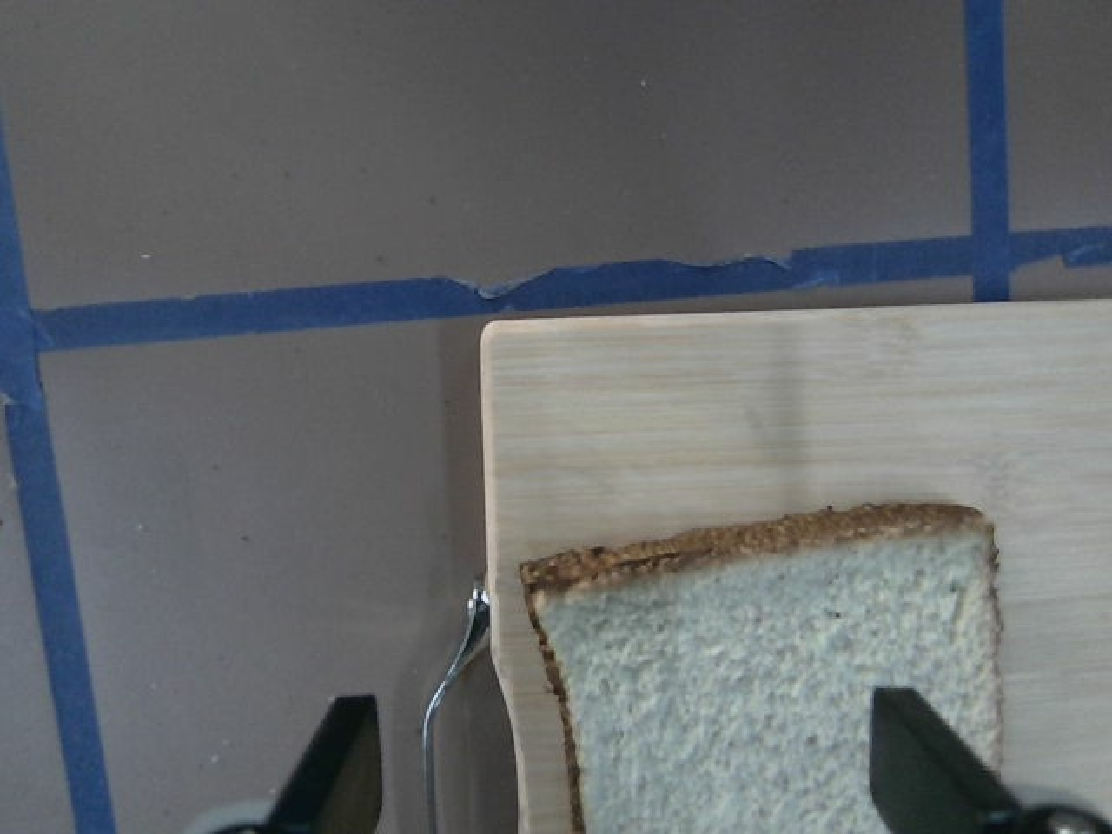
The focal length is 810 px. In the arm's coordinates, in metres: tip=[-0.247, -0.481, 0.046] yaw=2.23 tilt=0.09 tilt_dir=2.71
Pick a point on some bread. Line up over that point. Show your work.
Bread: at (716, 659)
Going straight down, the gripper lands at: (606, 671)
Gap right in the picture ≈ 0.025 m
Gap up in the picture ≈ 0.001 m
Picture right, in the arm's axes = (cos(yaw), sin(yaw)) = (cos(2.23), sin(2.23)) = (-0.612, 0.790)
Picture up, in the arm's axes = (-sin(yaw), cos(yaw)) = (-0.790, -0.612)
Move = gap right × picture right + gap up × picture up = 0.025 × (-0.612, 0.790) + 0.001 × (-0.790, -0.612) = (-0.016, 0.019) m
New position = tip + move = (-0.247, -0.481) + (-0.016, 0.019) = (-0.263, -0.462) m
Length of the move = √((-0.016)² + 0.019²) = 0.025 m
Lined up already (within 0.02 m)? 0.025 ≥ 0.02, so no
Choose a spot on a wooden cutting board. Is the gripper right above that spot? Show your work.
Wooden cutting board: at (647, 426)
Going straight down, the gripper lands at: (606, 671)
Gap right in the picture ≈ 0.012 m
Gap up in the picture ≈ 0.053 m
Picture right, in the arm's axes = (cos(yaw), sin(yaw)) = (cos(2.23), sin(2.23)) = (-0.612, 0.790)
Picture up, in the arm's axes = (-sin(yaw), cos(yaw)) = (-0.790, -0.612)
Move = gap right × picture right + gap up × picture up = 0.012 × (-0.612, 0.790) + 0.053 × (-0.790, -0.612) = (-0.049, -0.023) m
New position = tip + move = (-0.247, -0.481) + (-0.049, -0.023) = (-0.296, -0.504) m
Length of the move = √((-0.049)² + (-0.023)²) = 0.054 m
Lined up (within 0.02 m)? 0.054 ≥ 0.02, so no
